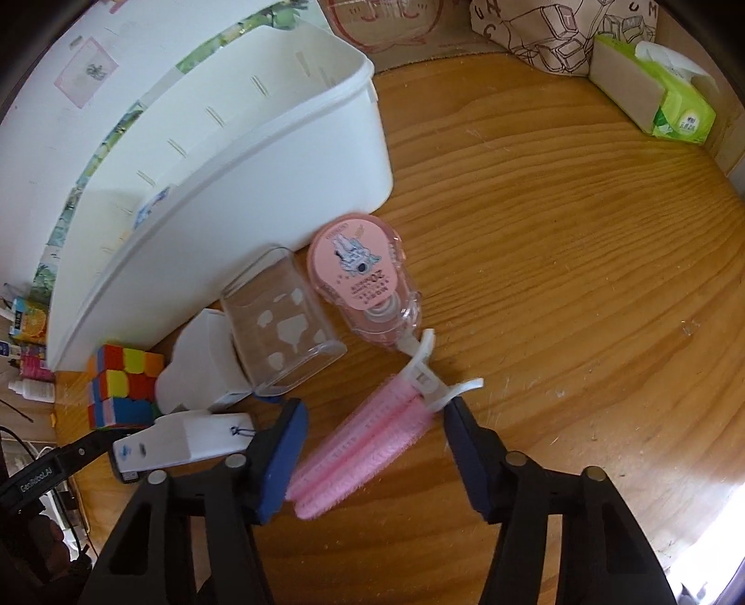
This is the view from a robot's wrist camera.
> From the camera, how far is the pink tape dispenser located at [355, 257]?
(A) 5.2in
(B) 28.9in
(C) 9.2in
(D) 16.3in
A
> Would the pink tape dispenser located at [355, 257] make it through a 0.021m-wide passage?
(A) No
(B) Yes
A
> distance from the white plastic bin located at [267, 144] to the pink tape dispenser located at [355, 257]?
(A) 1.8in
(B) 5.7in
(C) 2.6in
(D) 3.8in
C
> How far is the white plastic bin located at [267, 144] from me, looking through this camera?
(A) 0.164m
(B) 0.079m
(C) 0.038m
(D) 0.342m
B
